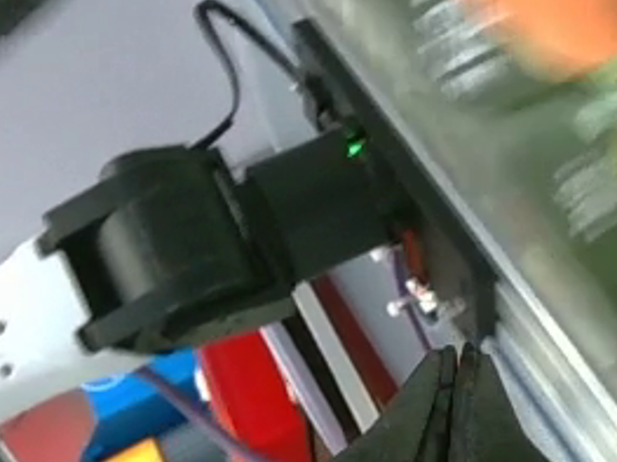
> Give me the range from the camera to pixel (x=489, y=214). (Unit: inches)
~14.3 inches
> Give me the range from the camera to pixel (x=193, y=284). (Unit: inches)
~15.7 inches
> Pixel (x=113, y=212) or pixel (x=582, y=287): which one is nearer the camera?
pixel (x=582, y=287)
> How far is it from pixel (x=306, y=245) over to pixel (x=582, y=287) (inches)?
~6.4 inches
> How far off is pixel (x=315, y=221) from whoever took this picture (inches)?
~17.0 inches
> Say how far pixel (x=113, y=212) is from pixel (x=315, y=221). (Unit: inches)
~3.4 inches
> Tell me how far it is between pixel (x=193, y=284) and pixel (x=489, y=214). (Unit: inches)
~5.0 inches
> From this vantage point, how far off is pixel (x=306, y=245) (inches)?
~17.0 inches
